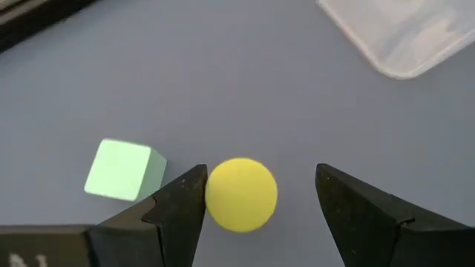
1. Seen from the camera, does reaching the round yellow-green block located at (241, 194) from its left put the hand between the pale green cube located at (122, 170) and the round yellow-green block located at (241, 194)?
yes
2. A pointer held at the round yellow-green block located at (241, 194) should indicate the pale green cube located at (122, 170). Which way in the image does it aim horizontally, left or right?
left
